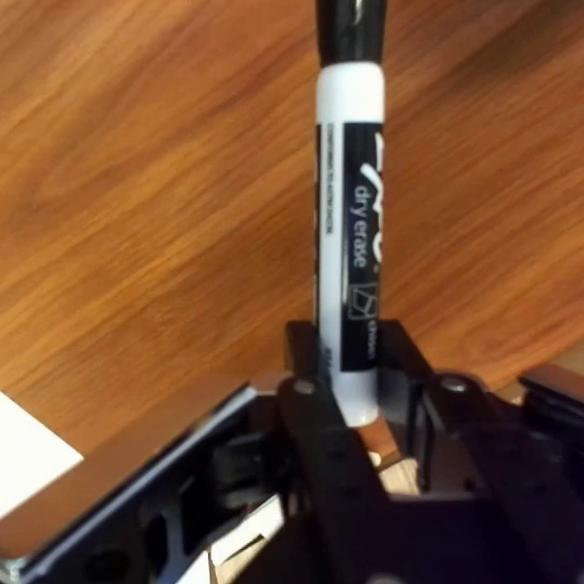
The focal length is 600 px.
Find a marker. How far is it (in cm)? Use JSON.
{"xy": [343, 169], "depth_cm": 14.8}
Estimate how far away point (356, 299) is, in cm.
15.4
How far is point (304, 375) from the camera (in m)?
0.137
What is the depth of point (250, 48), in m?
0.212
